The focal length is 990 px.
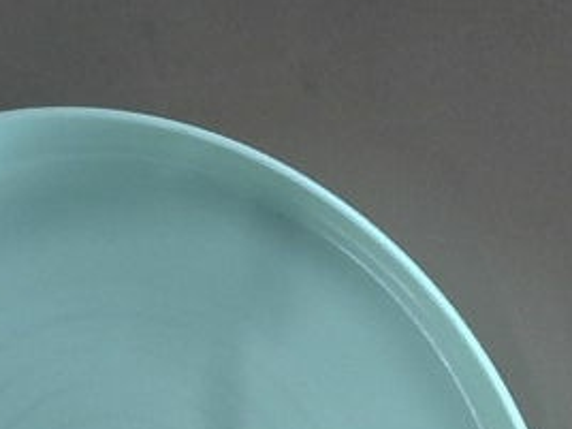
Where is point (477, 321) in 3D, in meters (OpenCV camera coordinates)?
(0.036, 0.020, 0.186)

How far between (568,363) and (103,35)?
113 mm

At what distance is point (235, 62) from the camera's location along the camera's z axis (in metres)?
0.20

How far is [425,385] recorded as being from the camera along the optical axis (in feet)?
0.61

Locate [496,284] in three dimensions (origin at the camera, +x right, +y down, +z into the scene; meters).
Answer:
(0.039, 0.013, 0.184)

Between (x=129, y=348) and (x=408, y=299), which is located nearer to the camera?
(x=408, y=299)

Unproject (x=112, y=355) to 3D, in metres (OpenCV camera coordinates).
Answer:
(-0.035, 0.028, 0.208)

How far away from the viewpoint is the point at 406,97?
18.6 cm

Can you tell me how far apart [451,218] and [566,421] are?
43 millimetres

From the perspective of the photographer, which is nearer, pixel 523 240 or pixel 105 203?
pixel 523 240

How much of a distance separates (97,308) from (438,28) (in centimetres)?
8.9

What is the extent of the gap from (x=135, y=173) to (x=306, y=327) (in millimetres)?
44

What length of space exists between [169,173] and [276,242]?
24mm

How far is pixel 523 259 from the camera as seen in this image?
0.595 ft

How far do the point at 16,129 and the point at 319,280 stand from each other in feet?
0.21

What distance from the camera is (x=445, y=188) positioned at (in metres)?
0.18

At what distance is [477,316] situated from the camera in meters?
0.19

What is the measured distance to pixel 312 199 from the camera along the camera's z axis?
0.597 ft

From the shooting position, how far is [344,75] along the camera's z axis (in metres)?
0.19

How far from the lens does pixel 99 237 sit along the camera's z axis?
20.5 centimetres
